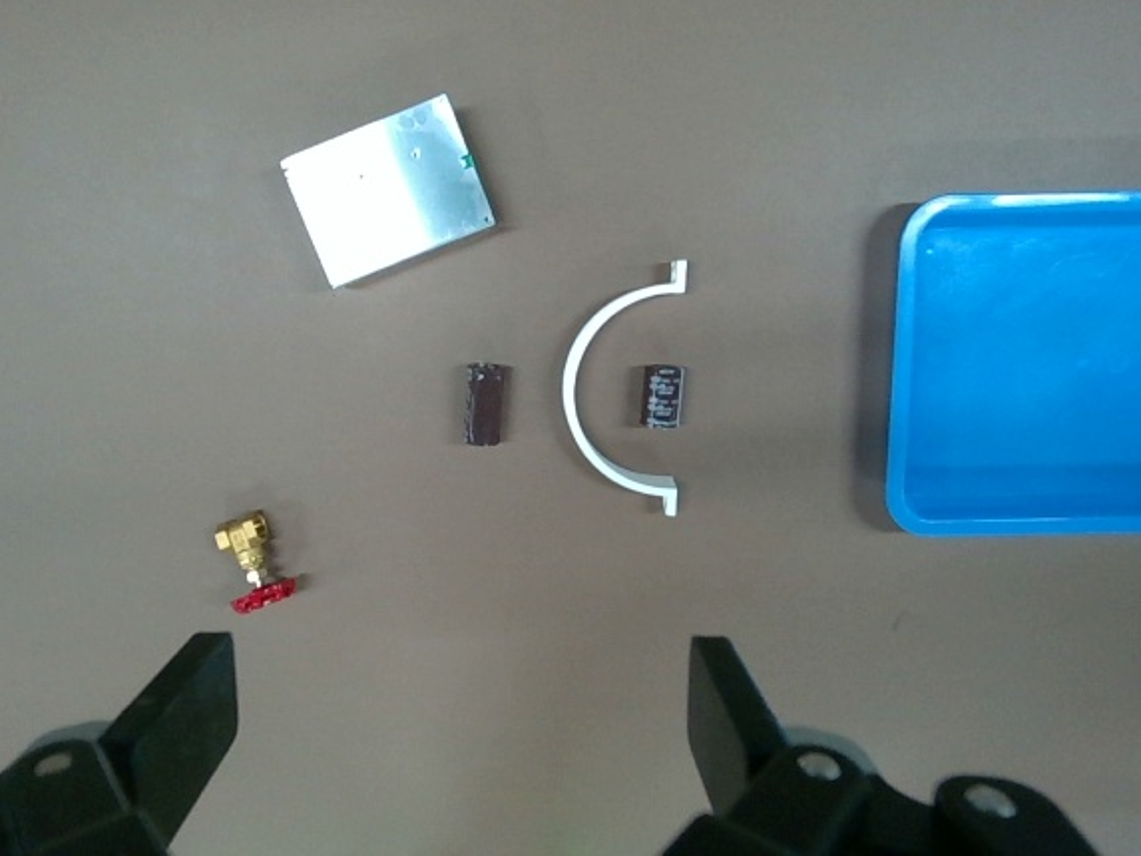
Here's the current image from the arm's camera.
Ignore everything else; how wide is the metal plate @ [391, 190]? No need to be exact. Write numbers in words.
thirteen centimetres
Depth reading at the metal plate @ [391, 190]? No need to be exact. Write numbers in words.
fifty-six centimetres
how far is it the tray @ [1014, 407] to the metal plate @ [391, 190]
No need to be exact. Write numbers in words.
fifty-two centimetres
